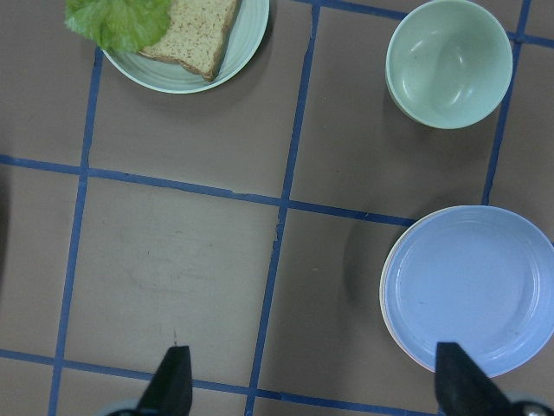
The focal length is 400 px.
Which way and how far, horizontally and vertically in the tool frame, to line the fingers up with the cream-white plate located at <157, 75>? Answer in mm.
To center the cream-white plate located at <157, 75> on the tool axis, the gripper moves 156mm left and 176mm up.
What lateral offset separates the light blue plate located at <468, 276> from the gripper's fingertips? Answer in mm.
The left/right gap between the gripper fingers and the light blue plate located at <468, 276> measures 217mm right.
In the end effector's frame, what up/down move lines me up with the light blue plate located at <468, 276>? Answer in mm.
The TCP, moving up or down in the gripper frame to center on the light blue plate located at <468, 276>, needs to go 62mm down.
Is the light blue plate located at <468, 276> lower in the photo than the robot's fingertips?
No.
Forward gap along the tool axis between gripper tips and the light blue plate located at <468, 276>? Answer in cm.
The forward offset of the light blue plate located at <468, 276> from the gripper's fingertips along the gripper's axis is 32.8cm.
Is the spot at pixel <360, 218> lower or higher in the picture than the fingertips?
The spot at pixel <360, 218> is higher in the picture.
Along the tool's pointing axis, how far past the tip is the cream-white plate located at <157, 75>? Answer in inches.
Along the gripper's pointing direction, the cream-white plate located at <157, 75> lies ahead of the fingertips by 12.8in.
